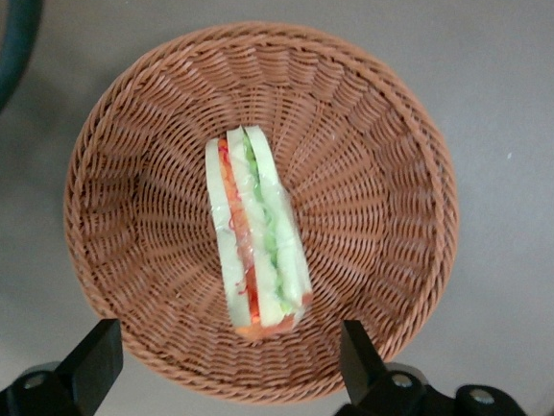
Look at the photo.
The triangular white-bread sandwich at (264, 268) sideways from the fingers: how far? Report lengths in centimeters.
1.4 centimeters right.

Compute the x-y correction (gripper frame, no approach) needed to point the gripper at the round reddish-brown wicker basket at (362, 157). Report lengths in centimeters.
9.4 centimeters right / 6.8 centimeters up.

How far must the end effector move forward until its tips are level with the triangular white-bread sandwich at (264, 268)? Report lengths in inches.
2.3 inches.

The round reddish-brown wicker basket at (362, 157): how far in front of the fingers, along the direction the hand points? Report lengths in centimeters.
14.9 centimeters.

